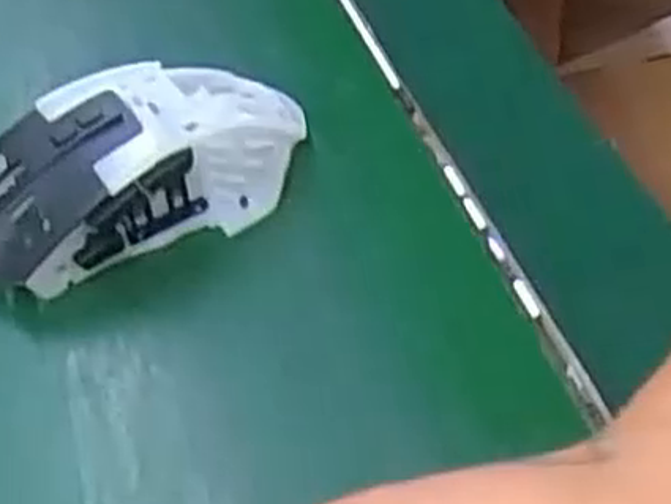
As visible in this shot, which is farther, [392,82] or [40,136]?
[392,82]

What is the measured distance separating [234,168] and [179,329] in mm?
51

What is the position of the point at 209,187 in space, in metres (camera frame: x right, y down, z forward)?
(-0.038, -0.020, 0.355)

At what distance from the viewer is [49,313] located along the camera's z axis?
343mm

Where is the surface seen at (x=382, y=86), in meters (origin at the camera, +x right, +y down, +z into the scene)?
(0.016, -0.057, 0.405)

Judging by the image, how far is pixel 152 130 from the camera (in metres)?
0.347

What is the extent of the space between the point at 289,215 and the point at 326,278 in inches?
0.90

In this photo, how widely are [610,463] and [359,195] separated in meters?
0.196

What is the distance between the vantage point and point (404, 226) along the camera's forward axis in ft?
1.228

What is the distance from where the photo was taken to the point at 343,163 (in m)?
0.383

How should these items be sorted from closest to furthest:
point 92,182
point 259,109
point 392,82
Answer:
point 92,182 < point 259,109 < point 392,82

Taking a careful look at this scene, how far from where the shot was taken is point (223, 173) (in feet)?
1.167

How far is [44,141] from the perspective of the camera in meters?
0.344

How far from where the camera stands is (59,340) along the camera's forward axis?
34.3 centimetres

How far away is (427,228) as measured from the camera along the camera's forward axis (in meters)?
0.375

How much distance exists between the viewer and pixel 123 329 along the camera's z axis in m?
0.347

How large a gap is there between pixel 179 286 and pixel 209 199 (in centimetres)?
2.8

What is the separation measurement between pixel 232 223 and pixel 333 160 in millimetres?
43

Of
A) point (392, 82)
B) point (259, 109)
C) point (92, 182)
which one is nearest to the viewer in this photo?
point (92, 182)

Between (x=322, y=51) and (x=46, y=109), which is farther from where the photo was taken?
(x=322, y=51)

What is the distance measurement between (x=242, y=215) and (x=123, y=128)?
0.149ft

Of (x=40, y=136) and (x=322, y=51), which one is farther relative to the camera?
(x=322, y=51)

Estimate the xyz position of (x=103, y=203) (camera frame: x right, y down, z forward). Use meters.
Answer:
(-0.066, -0.014, 0.333)
